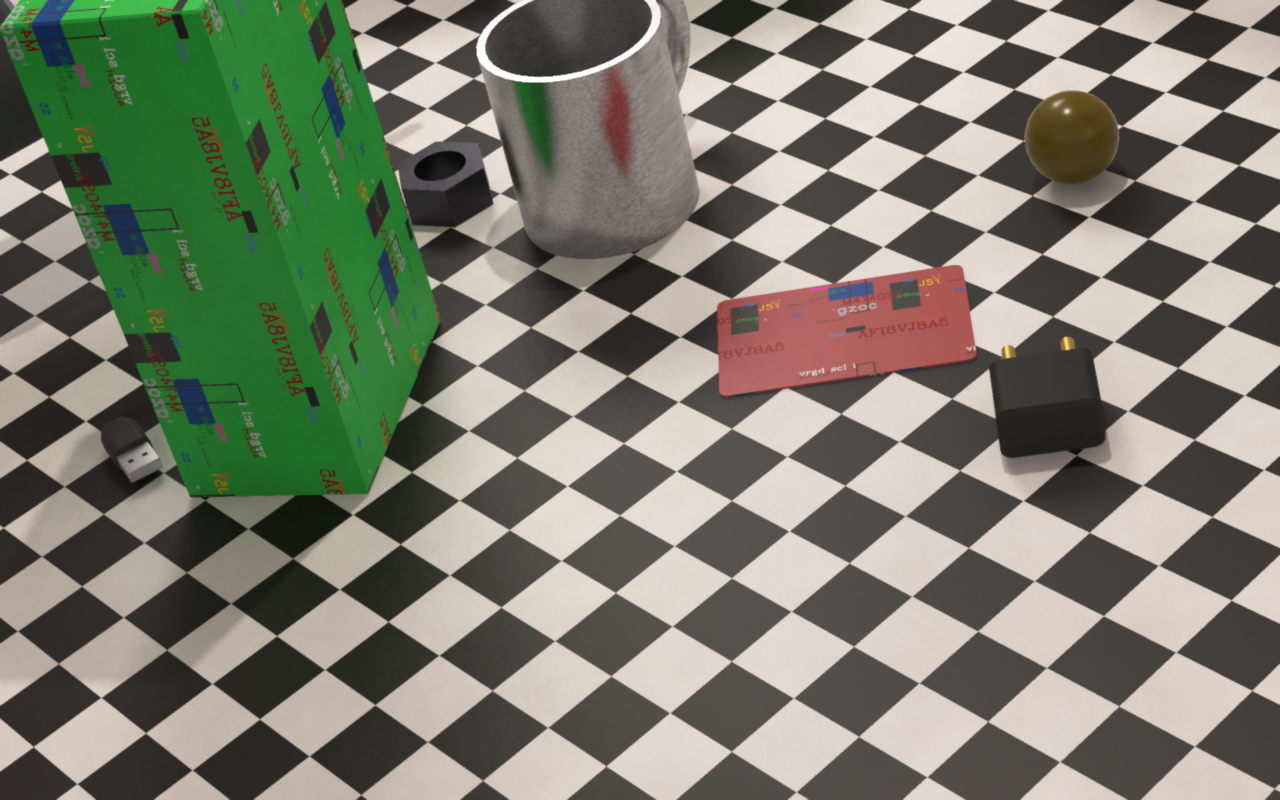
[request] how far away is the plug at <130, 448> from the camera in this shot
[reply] around 859 millimeters
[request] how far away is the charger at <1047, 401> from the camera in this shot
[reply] around 762 millimeters
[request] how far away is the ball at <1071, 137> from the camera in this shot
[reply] around 861 millimeters
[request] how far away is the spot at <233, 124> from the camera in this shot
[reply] around 736 millimeters
